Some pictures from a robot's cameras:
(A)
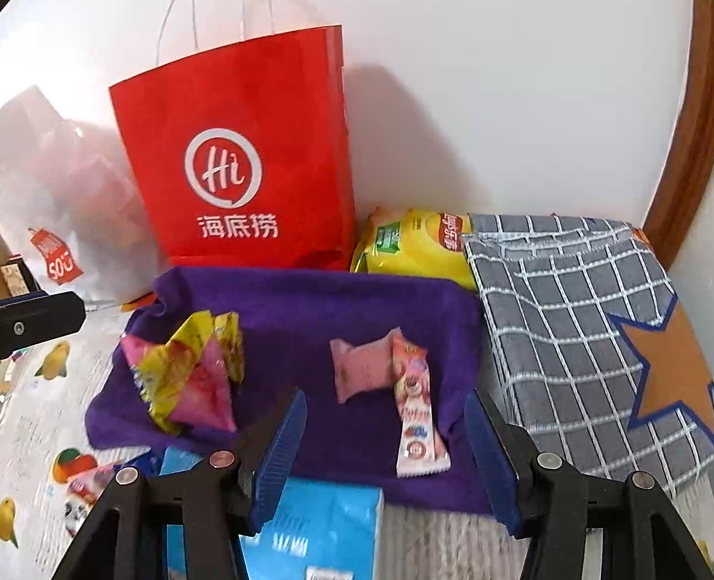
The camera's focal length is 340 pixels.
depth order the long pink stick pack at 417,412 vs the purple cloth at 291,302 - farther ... purple cloth
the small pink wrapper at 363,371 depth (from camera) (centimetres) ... 27
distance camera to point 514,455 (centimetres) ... 7
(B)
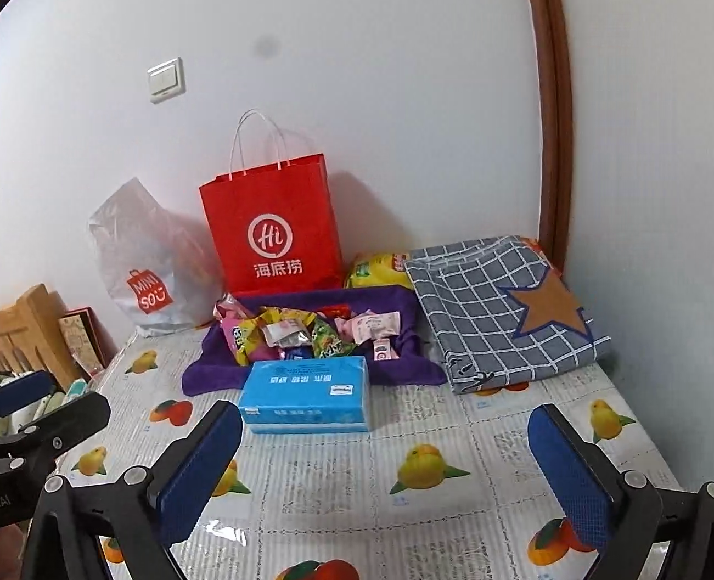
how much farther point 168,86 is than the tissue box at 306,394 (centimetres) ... 16
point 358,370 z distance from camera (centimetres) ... 40
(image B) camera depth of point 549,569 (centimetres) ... 19
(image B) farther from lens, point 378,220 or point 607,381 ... point 378,220
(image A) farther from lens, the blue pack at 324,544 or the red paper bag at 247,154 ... red paper bag
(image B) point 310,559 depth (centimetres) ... 25
